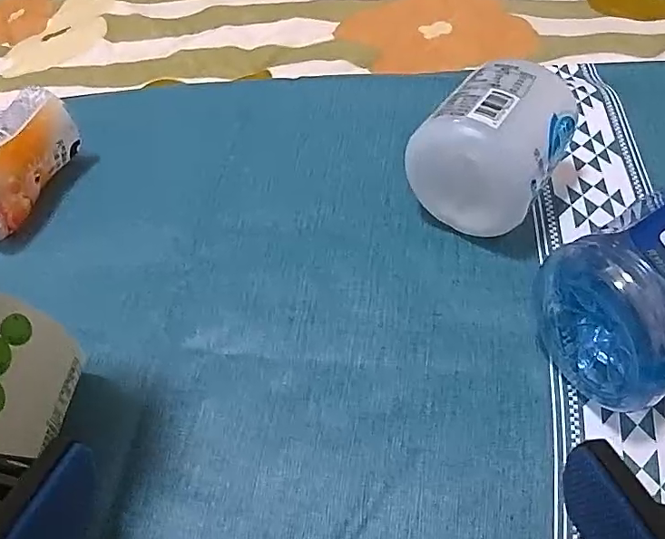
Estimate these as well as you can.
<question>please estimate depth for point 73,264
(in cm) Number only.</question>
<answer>27.6</answer>
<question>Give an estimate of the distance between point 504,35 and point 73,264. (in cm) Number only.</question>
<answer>64.8</answer>
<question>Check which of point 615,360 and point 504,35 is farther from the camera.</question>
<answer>point 504,35</answer>
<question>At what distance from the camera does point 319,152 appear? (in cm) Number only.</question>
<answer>30.6</answer>
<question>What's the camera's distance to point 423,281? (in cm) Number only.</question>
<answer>24.1</answer>
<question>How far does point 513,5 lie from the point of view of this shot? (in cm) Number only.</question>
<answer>74.7</answer>
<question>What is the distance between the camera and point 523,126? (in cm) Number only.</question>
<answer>21.6</answer>
